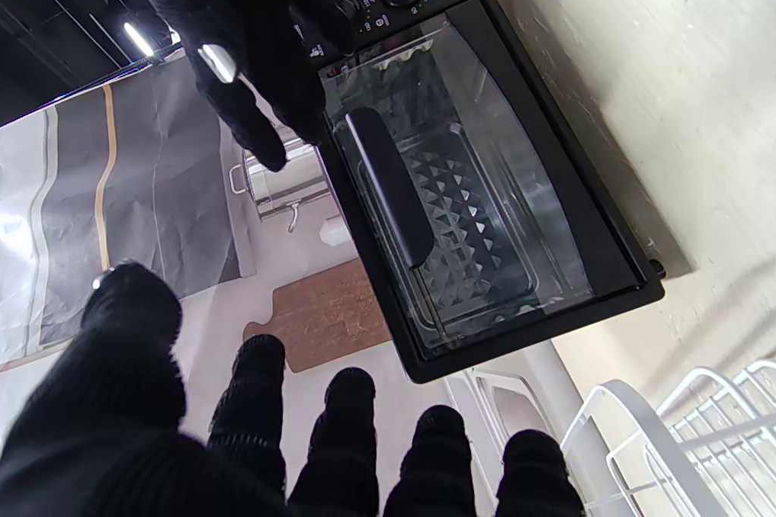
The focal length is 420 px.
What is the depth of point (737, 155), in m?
0.215
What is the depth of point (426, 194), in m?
0.316
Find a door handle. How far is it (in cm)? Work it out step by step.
Location: (390, 185)
Edge pixels: (361, 108), (424, 260)
Size in pixels = √((424 - 361)² + (260 - 108)²) = 165 px
Real size ≈ 12.8 cm
Depth = focal length × real size / size in pixels = 420 × 12.8 / 165 = 32.6 cm
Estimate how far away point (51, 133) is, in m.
1.067
